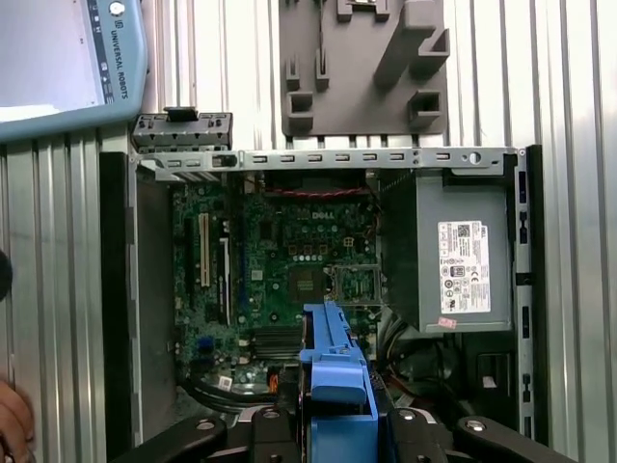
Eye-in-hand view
The spot at <452, 263> or the spot at <78, 327>, farther from camera?
Answer: The spot at <78, 327>
How far is the spot at <261, 271> from me, looking through this camera in centimetres?
Answer: ~45.8 centimeters
What's the depth to the spot at <19, 199> in centimetres?
Answer: ~47.0 centimeters
